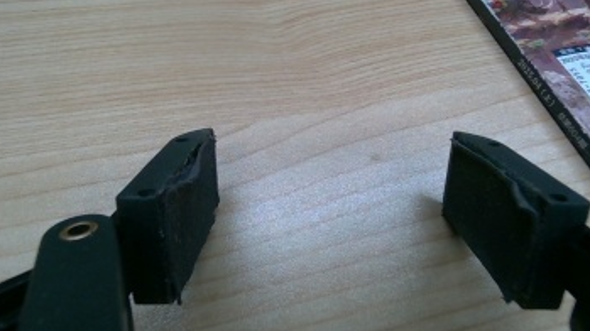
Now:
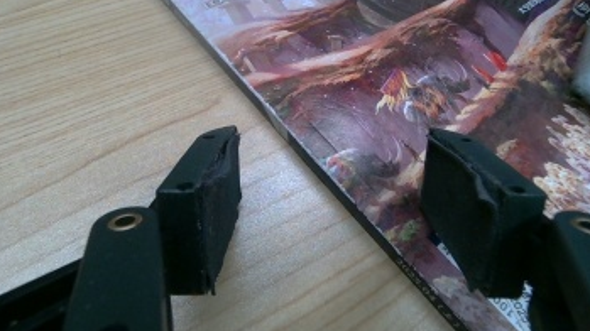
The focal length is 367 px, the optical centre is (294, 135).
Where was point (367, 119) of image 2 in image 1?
moved
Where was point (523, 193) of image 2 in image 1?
on the gripper
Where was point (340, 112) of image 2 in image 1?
moved
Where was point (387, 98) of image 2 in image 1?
moved
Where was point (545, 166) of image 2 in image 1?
out of view
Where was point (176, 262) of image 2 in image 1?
on the gripper
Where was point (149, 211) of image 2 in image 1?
on the gripper
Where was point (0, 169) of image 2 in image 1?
[494, 72]
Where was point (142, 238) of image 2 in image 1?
on the gripper
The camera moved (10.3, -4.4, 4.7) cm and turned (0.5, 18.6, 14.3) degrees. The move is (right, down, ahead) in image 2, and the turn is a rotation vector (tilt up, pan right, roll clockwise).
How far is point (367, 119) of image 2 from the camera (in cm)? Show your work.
Match in image 1: it moved, so can't triangulate
Estimated depth ≈ 12.7 cm
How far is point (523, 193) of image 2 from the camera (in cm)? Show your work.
Match in image 1: it moves with the camera, so can't triangulate
Estimated depth ≈ 6.5 cm
